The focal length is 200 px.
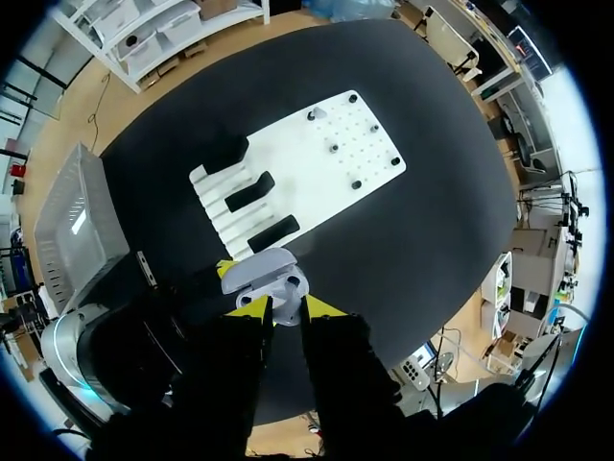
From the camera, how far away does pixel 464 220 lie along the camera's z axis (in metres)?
0.294

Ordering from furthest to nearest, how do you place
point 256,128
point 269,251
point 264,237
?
point 256,128
point 264,237
point 269,251

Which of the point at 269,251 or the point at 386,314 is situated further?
the point at 386,314

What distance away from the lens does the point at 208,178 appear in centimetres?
26.2

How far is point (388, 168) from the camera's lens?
27.7 cm

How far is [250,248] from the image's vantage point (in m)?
0.246

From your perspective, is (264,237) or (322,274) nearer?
(264,237)

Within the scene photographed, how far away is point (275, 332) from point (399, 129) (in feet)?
1.264

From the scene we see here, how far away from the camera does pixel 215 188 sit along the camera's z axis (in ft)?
0.863

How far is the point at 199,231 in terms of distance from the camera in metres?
0.269

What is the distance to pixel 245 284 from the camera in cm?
11.2

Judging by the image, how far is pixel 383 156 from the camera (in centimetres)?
27.7

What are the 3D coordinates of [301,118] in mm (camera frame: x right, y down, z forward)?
(10, -155, 269)

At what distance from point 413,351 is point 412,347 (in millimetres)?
18

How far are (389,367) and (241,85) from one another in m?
0.574

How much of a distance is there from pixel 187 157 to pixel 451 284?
517 millimetres

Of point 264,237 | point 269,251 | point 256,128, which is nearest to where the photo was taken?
point 269,251

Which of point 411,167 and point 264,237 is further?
point 411,167

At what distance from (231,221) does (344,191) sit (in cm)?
16.0

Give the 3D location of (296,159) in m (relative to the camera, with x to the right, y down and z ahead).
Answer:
(0.003, -0.088, 0.269)

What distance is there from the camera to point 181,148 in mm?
266

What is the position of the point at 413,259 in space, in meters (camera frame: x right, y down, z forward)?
(0.193, 0.058, 0.288)

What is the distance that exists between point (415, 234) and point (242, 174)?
0.282 m
